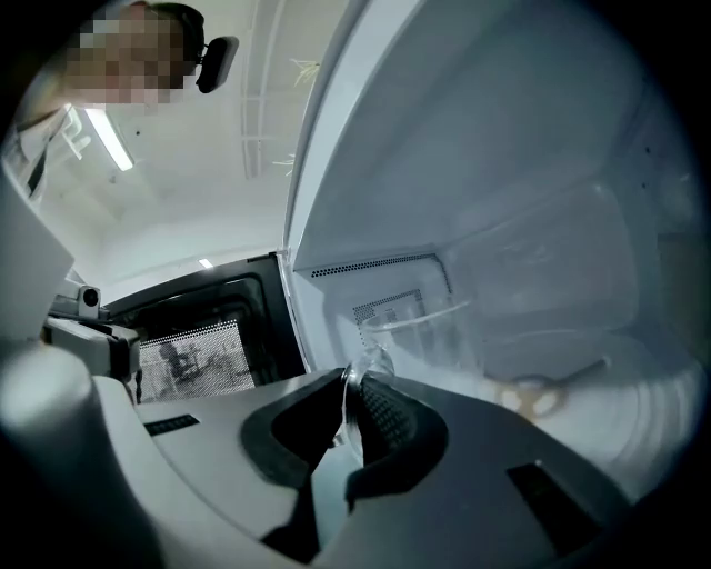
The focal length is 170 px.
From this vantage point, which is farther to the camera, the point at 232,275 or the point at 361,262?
the point at 361,262

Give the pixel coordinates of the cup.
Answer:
(420,332)

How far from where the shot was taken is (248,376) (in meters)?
0.159

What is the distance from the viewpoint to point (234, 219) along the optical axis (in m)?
2.215

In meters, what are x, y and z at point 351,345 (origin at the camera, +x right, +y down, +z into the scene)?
(-0.004, 0.071, 0.186)

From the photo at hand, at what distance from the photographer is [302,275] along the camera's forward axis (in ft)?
0.573

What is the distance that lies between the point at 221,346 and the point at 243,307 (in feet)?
0.176

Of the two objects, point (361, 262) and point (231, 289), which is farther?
point (361, 262)

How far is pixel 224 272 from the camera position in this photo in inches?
6.08

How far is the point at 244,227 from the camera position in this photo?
90.07 inches

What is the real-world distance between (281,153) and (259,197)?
2.562 ft

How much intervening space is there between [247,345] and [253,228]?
2.803 metres

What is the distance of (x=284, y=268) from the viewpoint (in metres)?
0.170

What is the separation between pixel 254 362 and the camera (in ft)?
0.533

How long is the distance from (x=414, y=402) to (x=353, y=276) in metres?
0.154

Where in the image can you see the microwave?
[534, 167]

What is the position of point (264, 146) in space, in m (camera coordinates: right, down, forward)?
(-1.309, -1.997, 1.860)

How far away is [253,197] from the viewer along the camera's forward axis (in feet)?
7.622

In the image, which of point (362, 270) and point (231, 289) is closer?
point (231, 289)
